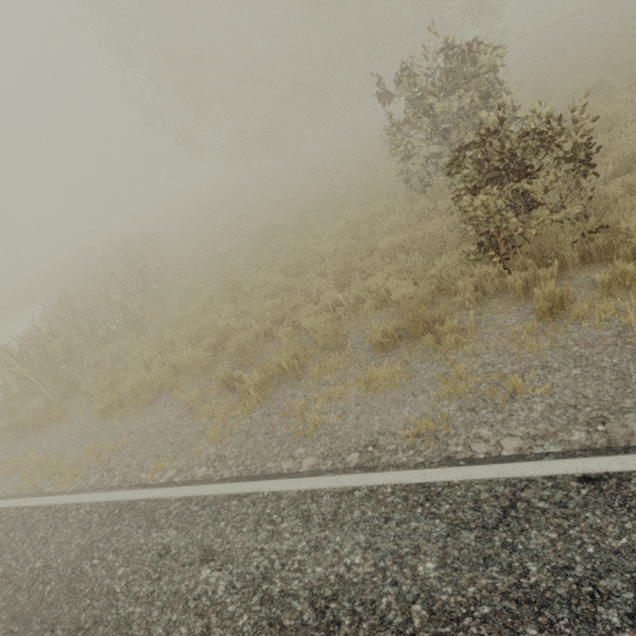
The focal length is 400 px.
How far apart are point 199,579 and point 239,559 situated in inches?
17.4

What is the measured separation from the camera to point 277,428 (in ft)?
18.8

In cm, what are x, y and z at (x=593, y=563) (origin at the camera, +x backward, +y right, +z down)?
(-273, 196, 175)

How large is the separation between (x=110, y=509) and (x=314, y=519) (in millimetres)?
3303

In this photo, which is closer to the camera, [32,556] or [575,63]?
[32,556]

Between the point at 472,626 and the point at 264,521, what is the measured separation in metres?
2.26

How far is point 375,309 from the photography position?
301 inches

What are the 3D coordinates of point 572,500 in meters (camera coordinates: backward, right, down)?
(-3.17, 2.08, 1.50)

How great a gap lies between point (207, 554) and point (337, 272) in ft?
20.7

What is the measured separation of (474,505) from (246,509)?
249 centimetres

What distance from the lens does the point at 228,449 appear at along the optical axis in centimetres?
580

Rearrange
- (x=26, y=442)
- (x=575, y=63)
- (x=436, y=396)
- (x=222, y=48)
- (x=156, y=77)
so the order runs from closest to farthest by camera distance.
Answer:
(x=436, y=396), (x=26, y=442), (x=575, y=63), (x=156, y=77), (x=222, y=48)

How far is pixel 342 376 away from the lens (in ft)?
20.2

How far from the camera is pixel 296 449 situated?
17.1 feet

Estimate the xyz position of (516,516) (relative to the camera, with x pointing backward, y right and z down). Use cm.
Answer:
(-322, 166, 166)

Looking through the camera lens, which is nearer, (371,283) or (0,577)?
(0,577)

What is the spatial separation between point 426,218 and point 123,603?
9.73 metres

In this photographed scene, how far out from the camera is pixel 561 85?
15.0 m

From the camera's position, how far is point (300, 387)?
6376 millimetres

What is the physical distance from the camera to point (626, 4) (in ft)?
91.1

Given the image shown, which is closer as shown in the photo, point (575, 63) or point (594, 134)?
point (594, 134)

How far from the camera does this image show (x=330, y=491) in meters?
4.22

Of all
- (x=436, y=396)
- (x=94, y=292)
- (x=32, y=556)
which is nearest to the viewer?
(x=436, y=396)
